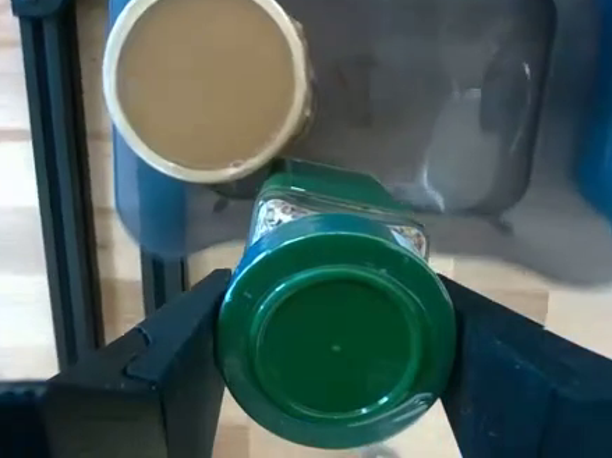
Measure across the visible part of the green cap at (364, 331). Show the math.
Physical size ≈ 4.2 cm
Edge pixels: (218, 331), (453, 331)
Apparent size = 453 - 218 = 235 px
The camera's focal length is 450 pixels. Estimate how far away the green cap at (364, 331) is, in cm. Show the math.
Distance from the camera = focal length · physical size / apparent size = 450 · 4.2 / 235 = 8.0 cm
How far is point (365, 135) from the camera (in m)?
0.241
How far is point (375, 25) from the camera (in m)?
0.229
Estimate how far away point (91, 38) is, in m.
0.246
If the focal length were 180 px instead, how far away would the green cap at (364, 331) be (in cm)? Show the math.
Distance from the camera = focal length · physical size / apparent size = 180 · 4.2 / 235 = 3.2 cm
